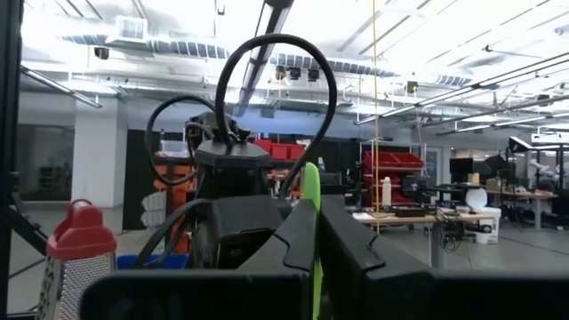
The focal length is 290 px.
Input: What distance is pixel 188,18 from the camera at (m)?
Output: 3.65 m
Input: I want to know how far pixel 105,109 is from the camera. Measure in m.
Output: 4.96 m
Input: Is it more than 0.081 m from the camera to pixel 244,219?
Output: yes
Input: i need the depth for pixel 479,244
Measure in m.
Output: 4.00 m
Input: Between pixel 320,83 and pixel 441,191, what's closest to the camera?
Output: pixel 441,191
Input: For this image, determine the depth of pixel 392,144. Measure in m.
Output: 5.32 m
